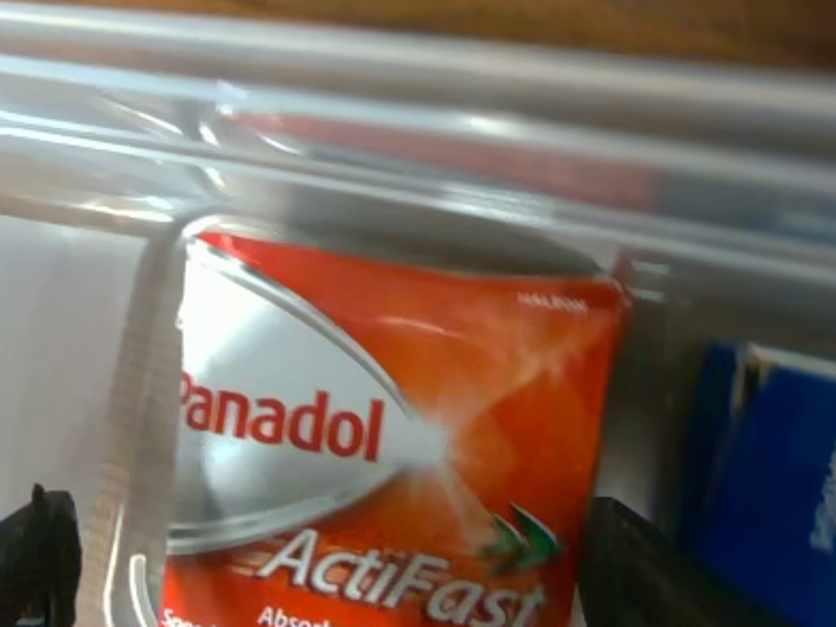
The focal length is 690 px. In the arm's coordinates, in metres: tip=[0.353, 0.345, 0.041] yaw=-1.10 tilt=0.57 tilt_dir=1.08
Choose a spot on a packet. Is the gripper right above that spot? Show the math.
Packet: pixel (393, 387)
Spot straight below the gripper: (331, 548)
Offset right in the picture: about 0.008 m
Offset up in the picture: about 0.023 m
Picture right, in the arm's axes = (cos(yaw), sin(yaw)) = (cos(-1.10), sin(-1.10)) = (0.454, -0.891)
Picture up, in the arm's axes = (-sin(yaw), cos(yaw)) = (0.891, 0.454)
Move = offset right * picture right + offset up * picture up = 0.008 * (0.454, -0.891) + 0.023 * (0.891, 0.454) = (0.024, 0.003) m
New position = tip + move = (0.353, 0.345) + (0.024, 0.003) = (0.377, 0.348) m
Distance to move = sqrt(0.024^2 + 0.003^2) = 0.024 m
Lined up (within 0.02 m)? 0.024 >= 0.02, so no
